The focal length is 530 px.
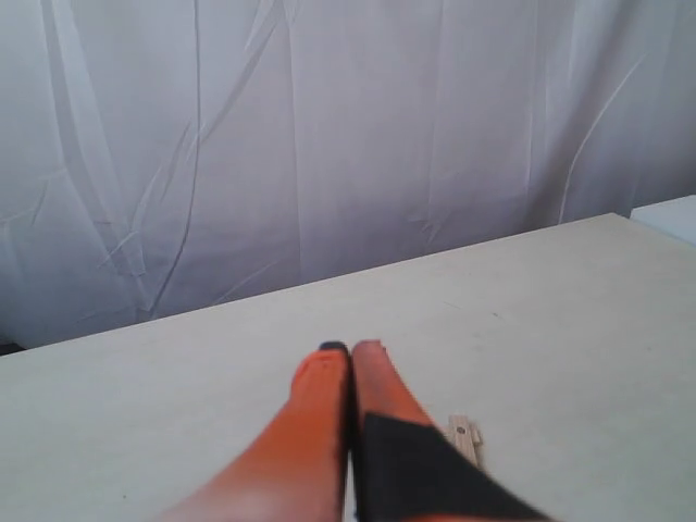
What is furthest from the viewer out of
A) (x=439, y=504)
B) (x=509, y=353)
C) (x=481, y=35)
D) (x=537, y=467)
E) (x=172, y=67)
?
(x=481, y=35)

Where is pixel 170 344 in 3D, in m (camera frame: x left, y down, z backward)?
(0.214, 0.131, -0.655)

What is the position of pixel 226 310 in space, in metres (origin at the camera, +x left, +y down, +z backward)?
(0.161, 0.100, -0.723)

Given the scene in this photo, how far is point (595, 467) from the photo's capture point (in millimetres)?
503

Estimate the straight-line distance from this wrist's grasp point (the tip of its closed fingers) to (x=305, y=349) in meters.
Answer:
0.543

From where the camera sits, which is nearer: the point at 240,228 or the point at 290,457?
the point at 290,457

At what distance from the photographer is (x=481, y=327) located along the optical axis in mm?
700

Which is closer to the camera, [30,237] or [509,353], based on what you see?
[509,353]

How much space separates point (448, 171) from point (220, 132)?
1.385 feet

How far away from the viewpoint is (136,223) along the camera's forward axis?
30.76 inches

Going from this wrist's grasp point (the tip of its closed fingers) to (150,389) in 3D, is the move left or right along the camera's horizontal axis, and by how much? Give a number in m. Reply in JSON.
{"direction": "left", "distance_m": 0.212}

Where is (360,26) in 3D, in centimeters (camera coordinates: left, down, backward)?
(-2.1, -30.6, -78.5)

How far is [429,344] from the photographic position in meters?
0.664

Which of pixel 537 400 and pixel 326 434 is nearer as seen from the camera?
pixel 326 434

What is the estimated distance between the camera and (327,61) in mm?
789

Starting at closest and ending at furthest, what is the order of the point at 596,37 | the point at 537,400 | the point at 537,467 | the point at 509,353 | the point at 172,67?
1. the point at 537,467
2. the point at 537,400
3. the point at 509,353
4. the point at 172,67
5. the point at 596,37

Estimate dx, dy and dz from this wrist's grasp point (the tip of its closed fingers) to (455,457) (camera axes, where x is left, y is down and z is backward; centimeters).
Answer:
(-1.3, -0.1, 4.5)

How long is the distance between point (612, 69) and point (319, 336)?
30.56 inches

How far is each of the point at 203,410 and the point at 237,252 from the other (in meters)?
0.352

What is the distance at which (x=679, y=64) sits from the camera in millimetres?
1088

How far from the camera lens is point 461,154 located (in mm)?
971

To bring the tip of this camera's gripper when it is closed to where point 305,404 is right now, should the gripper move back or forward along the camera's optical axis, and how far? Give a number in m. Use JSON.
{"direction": "back", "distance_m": 0.032}

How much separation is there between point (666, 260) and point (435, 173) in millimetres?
400

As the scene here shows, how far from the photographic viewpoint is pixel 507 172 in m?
1.034

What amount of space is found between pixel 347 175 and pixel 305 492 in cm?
84.0

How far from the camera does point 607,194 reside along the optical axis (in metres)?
1.179

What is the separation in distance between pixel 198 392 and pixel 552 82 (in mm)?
801
